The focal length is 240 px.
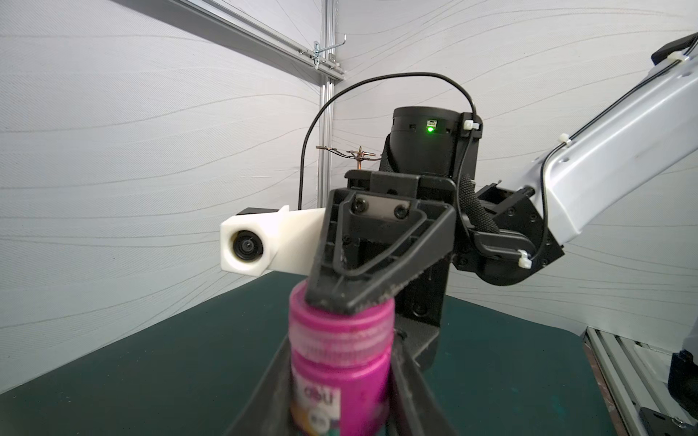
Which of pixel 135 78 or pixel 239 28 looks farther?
pixel 239 28

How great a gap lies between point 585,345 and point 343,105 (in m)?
0.803

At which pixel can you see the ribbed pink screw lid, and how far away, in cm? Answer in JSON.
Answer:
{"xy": [341, 321], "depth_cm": 7.0}

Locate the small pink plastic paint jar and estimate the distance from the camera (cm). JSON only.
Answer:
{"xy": [339, 378], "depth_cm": 6.9}

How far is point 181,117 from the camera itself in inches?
18.59

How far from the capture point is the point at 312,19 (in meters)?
0.712

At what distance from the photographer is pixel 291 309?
7.6 centimetres

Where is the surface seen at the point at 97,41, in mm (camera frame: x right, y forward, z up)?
(-369, 363, 235)

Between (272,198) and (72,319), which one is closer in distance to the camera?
(72,319)

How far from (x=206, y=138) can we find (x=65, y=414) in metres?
0.444

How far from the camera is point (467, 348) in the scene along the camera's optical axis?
0.453 metres

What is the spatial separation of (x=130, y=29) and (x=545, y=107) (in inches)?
30.87

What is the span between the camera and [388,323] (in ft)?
0.252

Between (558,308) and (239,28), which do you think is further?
(558,308)

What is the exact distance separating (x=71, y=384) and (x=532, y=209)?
1.971 feet

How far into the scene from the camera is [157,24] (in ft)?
1.369

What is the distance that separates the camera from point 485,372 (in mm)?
405

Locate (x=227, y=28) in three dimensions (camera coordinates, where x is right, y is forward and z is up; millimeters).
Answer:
(-250, 519, 361)

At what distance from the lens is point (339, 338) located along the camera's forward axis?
69 mm
